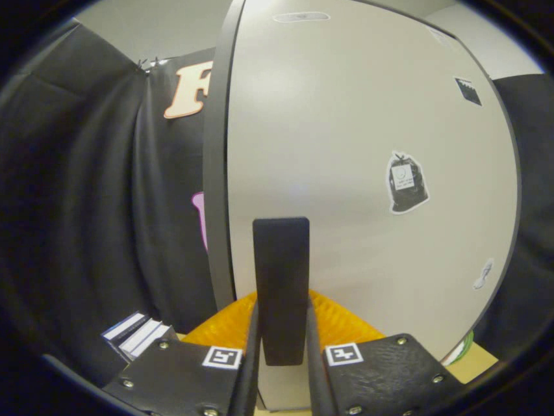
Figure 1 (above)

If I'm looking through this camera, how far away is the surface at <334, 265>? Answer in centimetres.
14.5
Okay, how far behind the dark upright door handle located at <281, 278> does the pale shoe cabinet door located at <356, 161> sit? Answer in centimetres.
3.5
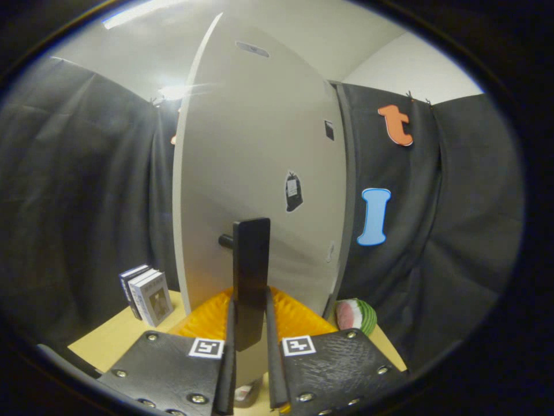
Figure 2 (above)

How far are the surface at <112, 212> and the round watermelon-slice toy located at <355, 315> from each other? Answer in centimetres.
121.6
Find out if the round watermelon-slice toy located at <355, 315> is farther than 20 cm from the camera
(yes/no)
Yes.
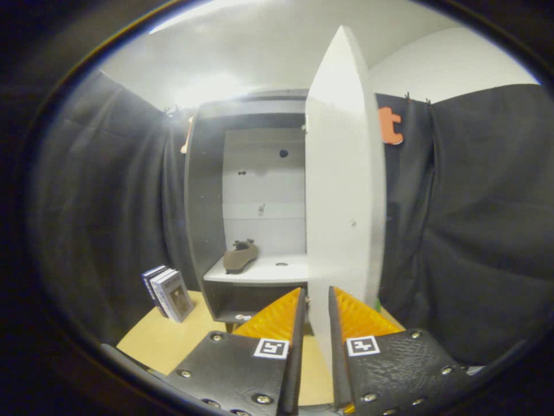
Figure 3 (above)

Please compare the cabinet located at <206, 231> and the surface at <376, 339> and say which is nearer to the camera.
surface at <376, 339>
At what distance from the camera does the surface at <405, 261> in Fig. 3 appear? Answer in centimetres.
91.4
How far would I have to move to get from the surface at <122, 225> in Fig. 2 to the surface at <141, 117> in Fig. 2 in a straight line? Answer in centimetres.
72.6
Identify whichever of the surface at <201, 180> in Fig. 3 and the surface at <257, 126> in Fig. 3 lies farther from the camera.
surface at <257, 126> in Fig. 3
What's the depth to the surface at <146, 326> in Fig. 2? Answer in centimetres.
47.4
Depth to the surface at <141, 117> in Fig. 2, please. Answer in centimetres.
75.9
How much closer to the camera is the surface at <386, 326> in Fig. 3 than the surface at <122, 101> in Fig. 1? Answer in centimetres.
51.6
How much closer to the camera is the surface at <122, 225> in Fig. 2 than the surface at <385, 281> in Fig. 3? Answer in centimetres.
21.5
